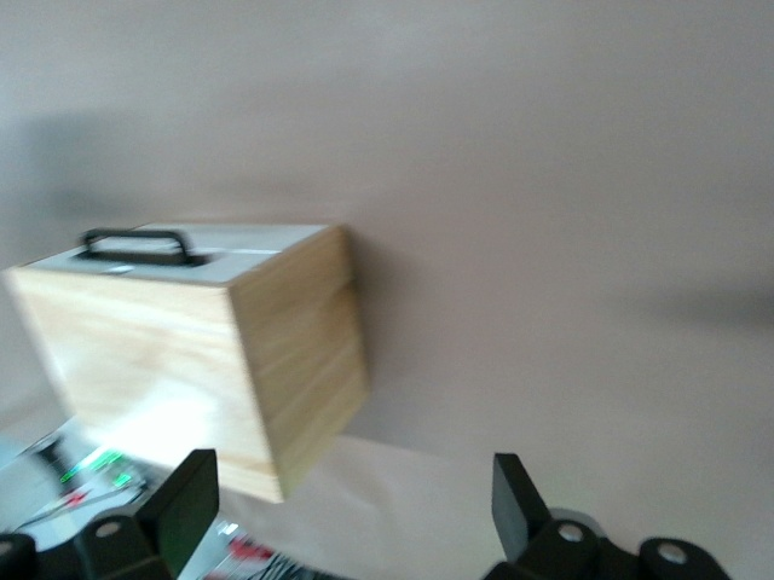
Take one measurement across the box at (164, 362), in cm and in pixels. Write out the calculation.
Real size ≈ 41.8 cm
Edges: (44, 362), (363, 362)
Size in the image = 363 - 44 = 319 px
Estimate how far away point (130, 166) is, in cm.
68.8
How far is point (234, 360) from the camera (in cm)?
44.7
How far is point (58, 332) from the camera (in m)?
0.565
